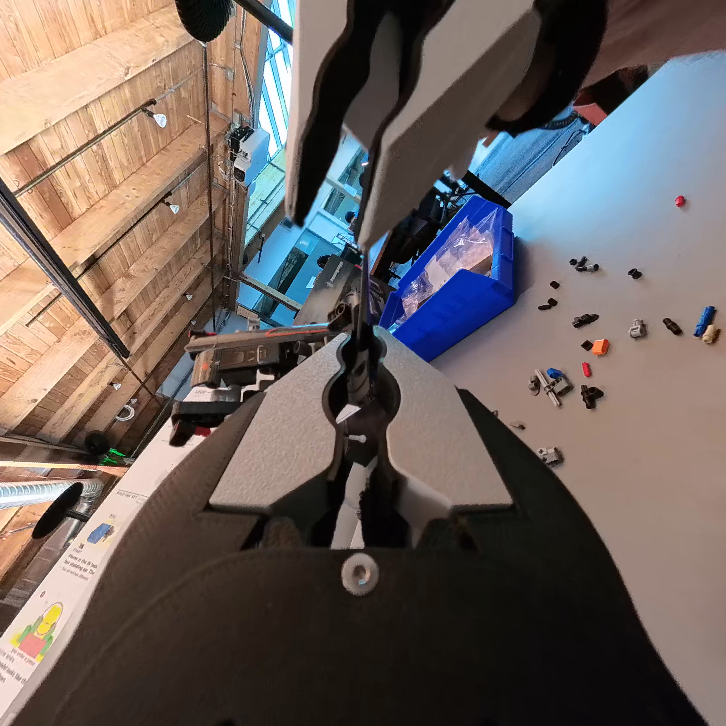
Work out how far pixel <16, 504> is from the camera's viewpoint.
approx. 10.4 feet
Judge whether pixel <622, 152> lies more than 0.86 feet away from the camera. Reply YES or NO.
YES
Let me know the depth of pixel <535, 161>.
approx. 7.7 feet
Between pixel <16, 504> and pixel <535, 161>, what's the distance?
approx. 19.1 feet
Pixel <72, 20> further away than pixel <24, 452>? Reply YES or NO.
NO
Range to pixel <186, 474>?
approx. 0.2 feet
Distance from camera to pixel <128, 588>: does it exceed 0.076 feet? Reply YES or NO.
YES
